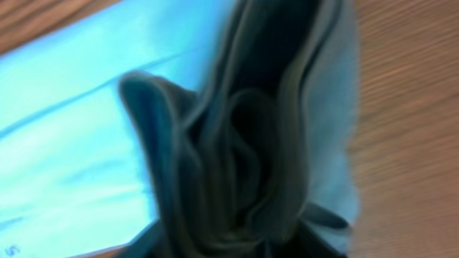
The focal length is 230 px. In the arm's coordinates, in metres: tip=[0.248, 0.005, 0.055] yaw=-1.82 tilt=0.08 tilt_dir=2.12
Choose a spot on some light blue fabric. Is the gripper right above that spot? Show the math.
Light blue fabric: at (77, 203)
Going straight down, the gripper lands at: (233, 135)
Error right in the picture ≈ -0.129 m
Error up in the picture ≈ -0.072 m
Picture right, in the arm's axes = (cos(yaw), sin(yaw)) = (cos(-1.82), sin(-1.82)) = (-0.247, -0.969)
Picture up, in the arm's axes = (-sin(yaw), cos(yaw)) = (0.969, -0.247)
Move = error right × picture right + error up × picture up = -0.129 × (-0.247, -0.969) + (-0.072) × (0.969, -0.247) = (-0.038, 0.143) m
Target = tip + move = (0.248, 0.005) + (-0.038, 0.143) = (0.210, 0.148) m
Length of the move = √((-0.038)² + 0.143²) = 0.148 m
Lined up (within 0.02 m)? 0.148 ≥ 0.02, so no
